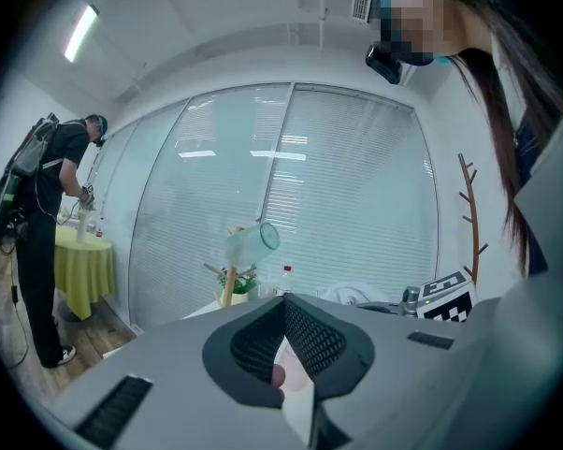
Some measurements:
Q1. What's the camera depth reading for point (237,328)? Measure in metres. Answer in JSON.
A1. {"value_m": 0.059}

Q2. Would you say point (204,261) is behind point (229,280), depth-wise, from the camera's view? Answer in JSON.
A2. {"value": true}

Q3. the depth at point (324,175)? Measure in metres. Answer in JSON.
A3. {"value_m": 0.737}

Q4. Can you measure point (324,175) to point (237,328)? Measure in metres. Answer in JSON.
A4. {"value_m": 0.797}

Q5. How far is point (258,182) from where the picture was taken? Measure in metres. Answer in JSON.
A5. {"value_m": 0.770}

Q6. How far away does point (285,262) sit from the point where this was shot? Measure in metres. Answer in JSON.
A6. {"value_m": 0.696}

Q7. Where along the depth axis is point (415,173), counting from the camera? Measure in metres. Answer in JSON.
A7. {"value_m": 0.668}

